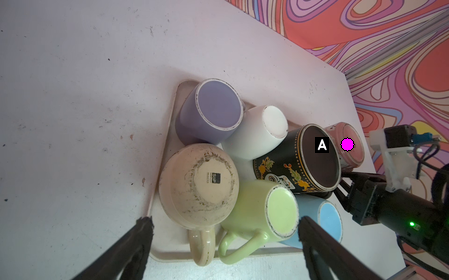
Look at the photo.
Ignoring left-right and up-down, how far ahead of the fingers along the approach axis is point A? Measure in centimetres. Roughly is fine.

19

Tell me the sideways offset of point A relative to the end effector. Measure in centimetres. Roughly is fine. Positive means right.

+23

